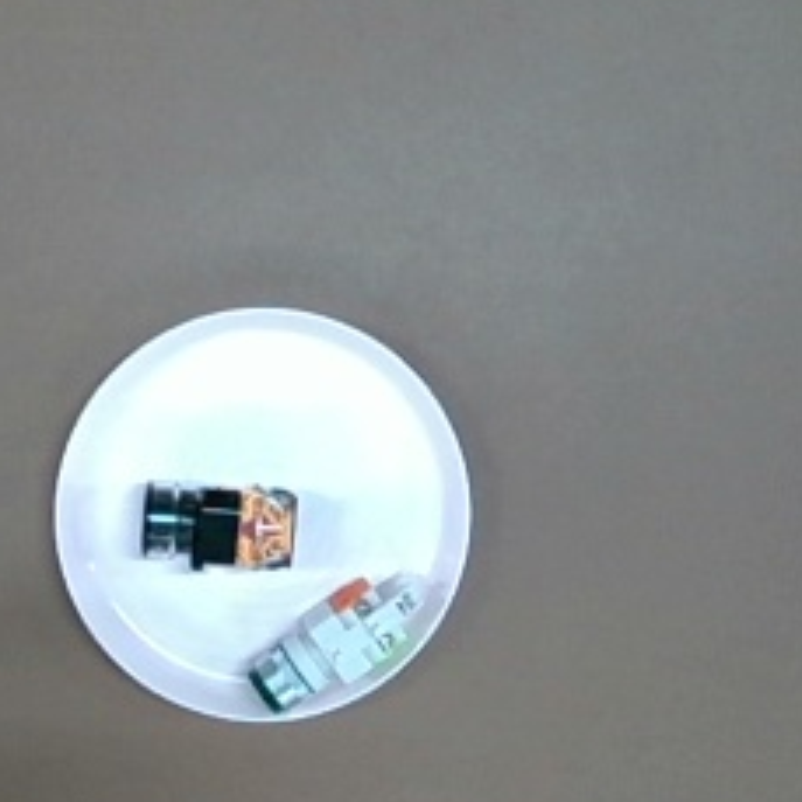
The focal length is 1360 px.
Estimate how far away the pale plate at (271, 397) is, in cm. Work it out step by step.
Actual size ≈ 18.5 cm
Opposite edges: (54, 514), (467, 514)
Size in pixels = 467 − 54 = 413 px
Distance = focal length × actual size ÷ size in pixels = 1360 × 18.5 ÷ 413 = 60.9 cm
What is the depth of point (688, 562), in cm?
62.5
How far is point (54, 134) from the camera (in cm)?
60.2
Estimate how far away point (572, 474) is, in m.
0.620
